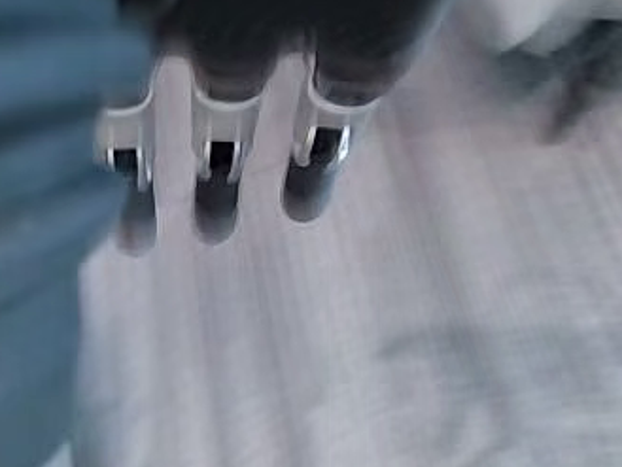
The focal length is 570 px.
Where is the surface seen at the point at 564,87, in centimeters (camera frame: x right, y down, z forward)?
(25.6, -15.1, 68.1)

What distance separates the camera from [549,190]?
0.641 m

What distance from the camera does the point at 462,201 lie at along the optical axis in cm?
65.2

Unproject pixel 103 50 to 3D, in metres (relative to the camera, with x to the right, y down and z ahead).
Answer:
(-0.020, -0.018, 0.054)

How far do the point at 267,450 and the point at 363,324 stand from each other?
164 millimetres

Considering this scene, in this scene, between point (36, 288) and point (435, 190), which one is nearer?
point (36, 288)

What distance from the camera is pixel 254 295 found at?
0.648 metres

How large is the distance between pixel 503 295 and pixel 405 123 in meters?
0.220

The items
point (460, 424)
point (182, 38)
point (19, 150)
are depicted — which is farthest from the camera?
point (460, 424)

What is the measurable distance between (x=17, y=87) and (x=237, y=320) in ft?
1.986

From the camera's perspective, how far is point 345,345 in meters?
0.612

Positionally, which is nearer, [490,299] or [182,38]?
[182,38]

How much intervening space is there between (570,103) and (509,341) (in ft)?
0.858

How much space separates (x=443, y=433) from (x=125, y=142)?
0.508m

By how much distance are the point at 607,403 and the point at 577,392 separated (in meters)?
0.023

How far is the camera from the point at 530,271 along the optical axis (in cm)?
61.4

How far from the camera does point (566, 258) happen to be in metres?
0.614

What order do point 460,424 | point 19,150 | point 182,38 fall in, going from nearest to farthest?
point 19,150
point 182,38
point 460,424

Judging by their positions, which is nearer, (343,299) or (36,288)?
(36,288)

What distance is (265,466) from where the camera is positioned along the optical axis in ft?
1.891

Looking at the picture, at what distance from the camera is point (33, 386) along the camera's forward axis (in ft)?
0.184

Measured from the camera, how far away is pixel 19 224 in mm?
51

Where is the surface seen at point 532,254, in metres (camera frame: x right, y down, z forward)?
(0.208, 0.022, 0.619)
